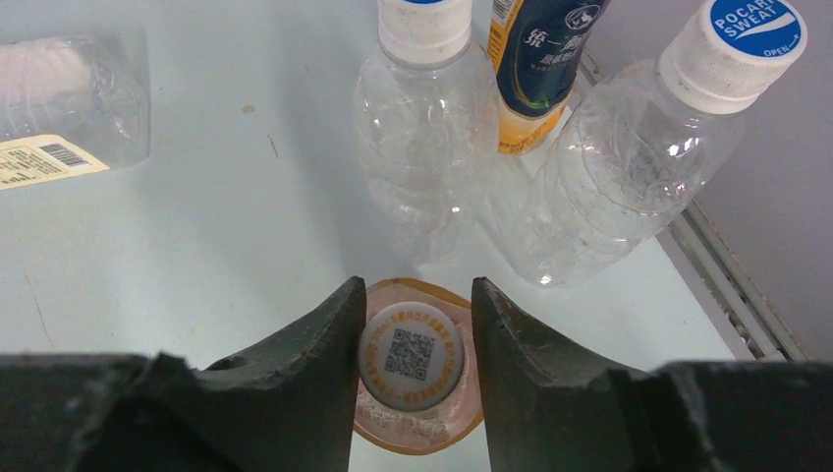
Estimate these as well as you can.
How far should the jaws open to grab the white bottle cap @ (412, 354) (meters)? 0.03 m
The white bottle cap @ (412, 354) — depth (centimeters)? 11 cm
